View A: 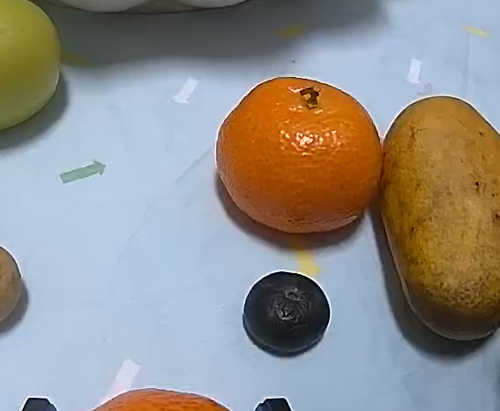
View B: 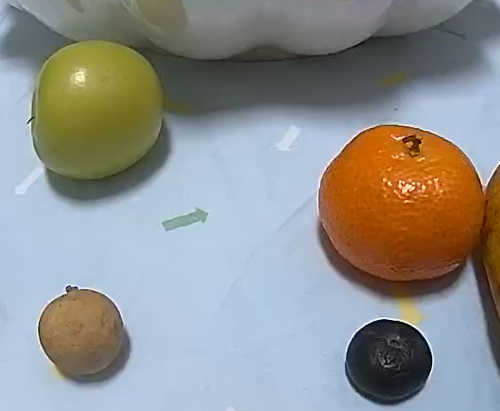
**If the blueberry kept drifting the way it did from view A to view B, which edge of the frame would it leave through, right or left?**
Right

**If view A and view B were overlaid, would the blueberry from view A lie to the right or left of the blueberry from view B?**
Left

